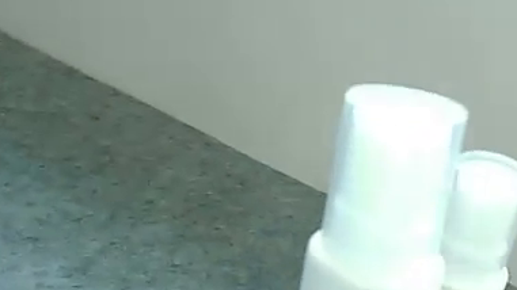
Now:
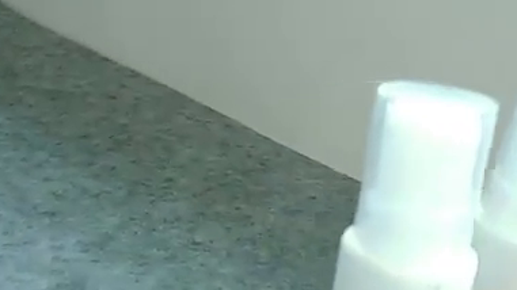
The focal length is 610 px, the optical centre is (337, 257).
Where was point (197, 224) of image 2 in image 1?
[177, 246]
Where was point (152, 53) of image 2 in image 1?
[133, 73]
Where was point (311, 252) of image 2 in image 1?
[288, 273]
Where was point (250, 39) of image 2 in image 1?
[229, 62]
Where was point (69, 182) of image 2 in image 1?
[52, 206]
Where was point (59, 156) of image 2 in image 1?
[41, 180]
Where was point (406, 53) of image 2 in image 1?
[379, 78]
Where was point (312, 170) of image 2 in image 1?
[291, 188]
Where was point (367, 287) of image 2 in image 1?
moved
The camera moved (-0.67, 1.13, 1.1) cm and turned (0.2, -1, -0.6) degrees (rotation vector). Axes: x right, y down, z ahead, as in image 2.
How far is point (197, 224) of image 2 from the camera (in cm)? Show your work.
Match in image 1: (177, 246)
Lens distortion: small
Without the rotation = (177, 246) rotated by (-0.2, 1, 0.6) degrees = (188, 247)
Disparity in y = 247 − 224 = 23 px
Pixels from centre = 247 − 257 = -10 px
Depth = (focal length × move down − pixels from centre × move ahead) / disparity = (610 × 1.13 − (-10) × 1.1) / 23 = (689.3 − (-11)) / 23 = 700.3 / 23 = 30.4 cm
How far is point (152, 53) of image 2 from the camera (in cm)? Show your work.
Match in image 1: (133, 73)
Lens distortion: small
Without the rotation = (133, 73) rotated by (-0.2, 1, 0.6) degrees = (147, 74)
Disparity in y = 74 − 53 = 21 px
Pixels from centre = 74 − 257 = -183 px
Depth = (focal length × move down − pixels from centre × move ahead) / disparity = (610 × 1.13 − (-183) × 1.1) / 21 = (689.3 − (-201.3)) / 21 = 890.6 / 21 = 42.4 cm
